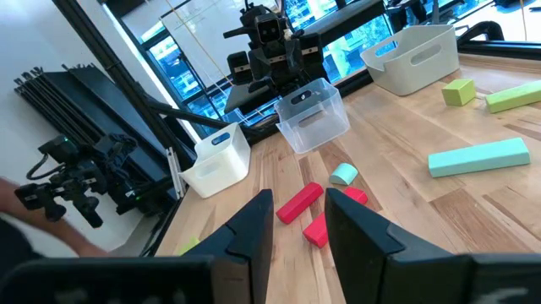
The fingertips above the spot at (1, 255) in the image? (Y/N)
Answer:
Y.
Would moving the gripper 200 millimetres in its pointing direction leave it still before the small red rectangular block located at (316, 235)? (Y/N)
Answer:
N
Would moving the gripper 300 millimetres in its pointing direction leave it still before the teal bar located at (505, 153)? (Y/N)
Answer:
N
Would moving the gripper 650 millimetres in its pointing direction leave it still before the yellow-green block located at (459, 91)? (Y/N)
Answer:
N
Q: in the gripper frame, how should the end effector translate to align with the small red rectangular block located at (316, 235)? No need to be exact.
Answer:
Move 37 millimetres right and 147 millimetres down.
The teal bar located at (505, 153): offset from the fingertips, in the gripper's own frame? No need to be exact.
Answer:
Move 227 millimetres right, 43 millimetres down and 167 millimetres forward.
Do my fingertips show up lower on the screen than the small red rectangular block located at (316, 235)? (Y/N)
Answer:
N.
